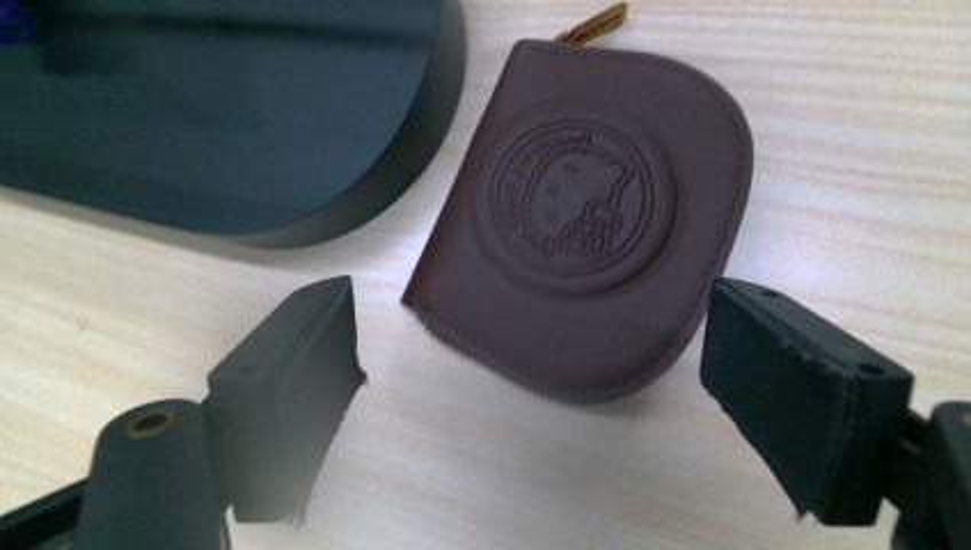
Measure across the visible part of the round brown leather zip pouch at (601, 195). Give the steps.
True size ≈ 10.6 cm
Edges: (520, 381), (662, 58)
Size in the image = √((662 - 520)² + (381 - 58)²) = 353 px
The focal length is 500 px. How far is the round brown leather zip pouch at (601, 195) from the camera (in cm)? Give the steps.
Distance = focal length × true size / size in the image = 500 × 10.6 / 353 = 15.0 cm
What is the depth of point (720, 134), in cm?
14.2
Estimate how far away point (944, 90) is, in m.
0.153
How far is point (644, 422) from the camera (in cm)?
16.1
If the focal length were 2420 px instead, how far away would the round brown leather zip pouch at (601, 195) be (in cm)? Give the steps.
Distance = focal length × true size / size in the image = 2420 × 10.6 / 353 = 72.7 cm
